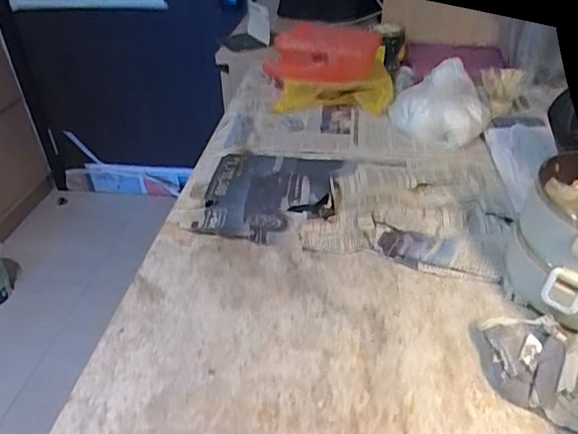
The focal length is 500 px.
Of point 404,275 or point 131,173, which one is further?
point 131,173

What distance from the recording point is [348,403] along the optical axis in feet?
1.336

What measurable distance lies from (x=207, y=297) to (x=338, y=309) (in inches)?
5.20

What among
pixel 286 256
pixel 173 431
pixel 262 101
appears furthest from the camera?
pixel 262 101

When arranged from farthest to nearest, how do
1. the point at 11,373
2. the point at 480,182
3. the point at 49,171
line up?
the point at 49,171, the point at 11,373, the point at 480,182

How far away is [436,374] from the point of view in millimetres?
426

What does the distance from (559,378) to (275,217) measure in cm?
33.2

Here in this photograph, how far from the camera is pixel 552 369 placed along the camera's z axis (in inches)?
16.25

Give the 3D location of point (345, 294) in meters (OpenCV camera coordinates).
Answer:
(0.057, 0.078, 0.501)

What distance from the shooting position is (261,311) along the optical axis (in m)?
0.486

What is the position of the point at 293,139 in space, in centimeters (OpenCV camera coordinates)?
(0.6, -11.2, 72.6)

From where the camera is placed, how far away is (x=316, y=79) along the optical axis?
0.772m

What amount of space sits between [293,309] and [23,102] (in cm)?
245.4

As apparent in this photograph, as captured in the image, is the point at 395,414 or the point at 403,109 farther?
the point at 403,109

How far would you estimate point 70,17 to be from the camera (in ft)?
5.301

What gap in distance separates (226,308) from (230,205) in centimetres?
15.5

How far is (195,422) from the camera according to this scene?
39.7cm

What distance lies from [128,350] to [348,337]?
0.662ft

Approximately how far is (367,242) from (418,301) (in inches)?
3.43

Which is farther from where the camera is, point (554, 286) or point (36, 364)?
point (36, 364)

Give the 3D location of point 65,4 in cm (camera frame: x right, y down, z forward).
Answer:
(-69.8, -66.5, 156.5)

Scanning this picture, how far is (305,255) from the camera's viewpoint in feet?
1.818

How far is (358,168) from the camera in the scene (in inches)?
25.58
